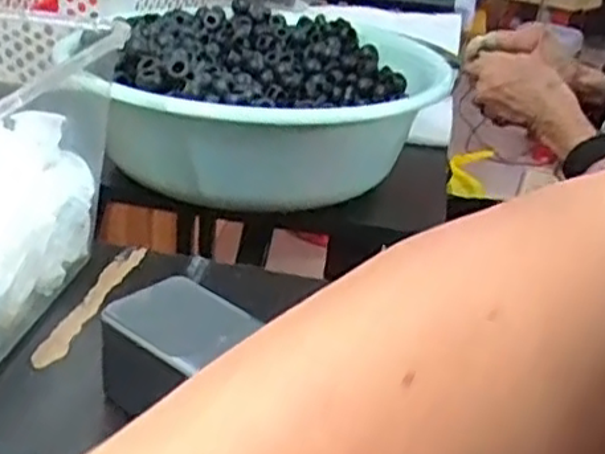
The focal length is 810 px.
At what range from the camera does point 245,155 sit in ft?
1.749

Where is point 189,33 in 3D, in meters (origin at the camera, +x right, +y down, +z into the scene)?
(-0.093, -0.159, 0.668)

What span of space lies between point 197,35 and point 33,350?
0.351m

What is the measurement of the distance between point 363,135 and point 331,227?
0.092 metres

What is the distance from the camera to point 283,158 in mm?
541

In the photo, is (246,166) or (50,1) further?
(50,1)

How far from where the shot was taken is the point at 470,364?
0.168 metres

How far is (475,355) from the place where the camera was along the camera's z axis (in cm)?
16.9

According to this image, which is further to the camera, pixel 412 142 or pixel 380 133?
pixel 412 142

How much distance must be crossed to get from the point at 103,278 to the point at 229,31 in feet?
0.991

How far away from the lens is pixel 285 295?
518 mm

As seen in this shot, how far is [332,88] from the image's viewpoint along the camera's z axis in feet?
2.280

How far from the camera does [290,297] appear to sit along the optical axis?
1.698 ft

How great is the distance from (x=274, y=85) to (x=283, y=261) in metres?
0.148

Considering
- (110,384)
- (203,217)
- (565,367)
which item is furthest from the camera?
(203,217)

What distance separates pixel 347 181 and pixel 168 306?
0.235 metres

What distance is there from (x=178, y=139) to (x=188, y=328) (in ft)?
0.645

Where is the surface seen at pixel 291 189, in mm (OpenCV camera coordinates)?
(-7, -26, 566)

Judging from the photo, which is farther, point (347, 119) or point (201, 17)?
point (201, 17)

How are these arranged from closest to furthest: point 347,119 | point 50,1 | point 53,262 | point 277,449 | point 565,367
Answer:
point 277,449 < point 565,367 < point 53,262 < point 347,119 < point 50,1

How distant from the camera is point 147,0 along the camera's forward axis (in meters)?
0.767

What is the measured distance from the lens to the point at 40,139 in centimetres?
47.9

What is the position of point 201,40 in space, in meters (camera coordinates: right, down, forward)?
(-0.084, -0.156, 0.681)
